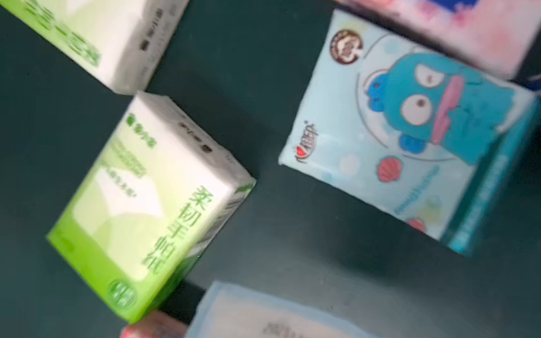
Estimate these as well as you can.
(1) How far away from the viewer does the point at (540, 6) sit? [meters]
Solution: Roughly 0.128 meters.
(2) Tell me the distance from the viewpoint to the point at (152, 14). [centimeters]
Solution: It's roughly 16.7 centimeters from the lens.
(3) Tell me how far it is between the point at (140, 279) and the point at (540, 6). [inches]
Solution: It's about 6.5 inches.
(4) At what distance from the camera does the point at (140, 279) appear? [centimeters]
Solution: 17.0 centimeters from the camera.
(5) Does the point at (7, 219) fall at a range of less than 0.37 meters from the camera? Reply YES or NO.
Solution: YES.
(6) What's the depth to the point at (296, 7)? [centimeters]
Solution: Its depth is about 17.5 centimeters.
